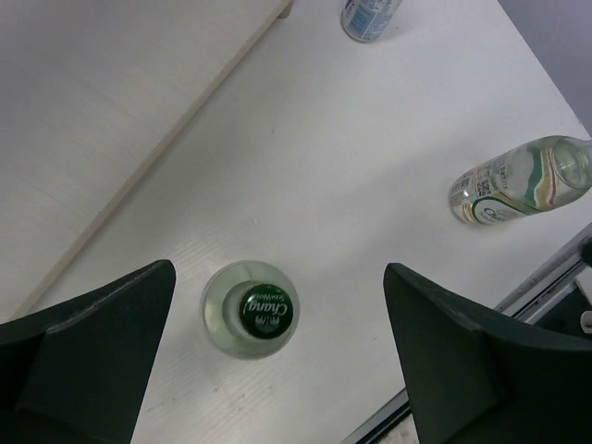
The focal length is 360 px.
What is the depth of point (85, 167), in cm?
25.9
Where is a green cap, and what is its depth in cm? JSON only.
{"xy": [265, 309], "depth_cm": 17.0}
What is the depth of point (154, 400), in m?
0.297
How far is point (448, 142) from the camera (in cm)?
42.3
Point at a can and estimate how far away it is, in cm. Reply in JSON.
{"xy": [364, 18], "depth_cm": 38.4}
